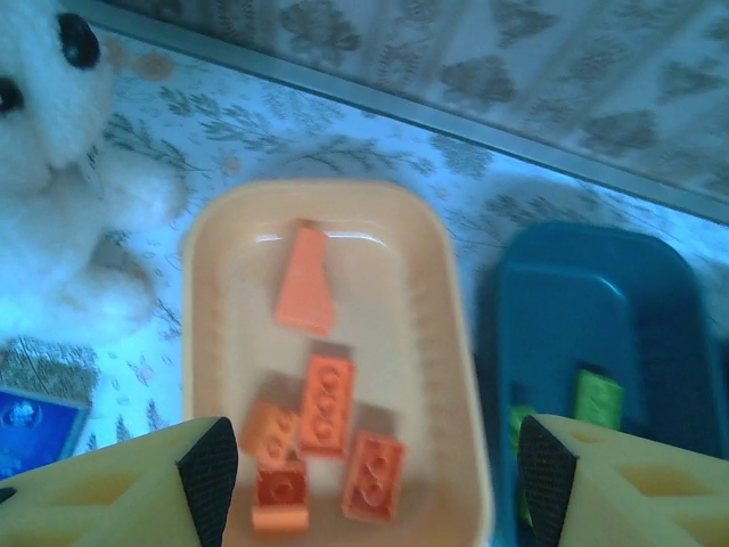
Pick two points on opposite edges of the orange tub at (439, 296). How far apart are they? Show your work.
Actual size ≈ 16.5 cm
Opposite edges: (182, 363), (472, 363)
Apparent size = 472 - 182 = 290 px
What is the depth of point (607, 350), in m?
0.36
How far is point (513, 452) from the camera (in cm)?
30.1
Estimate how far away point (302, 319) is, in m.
0.28
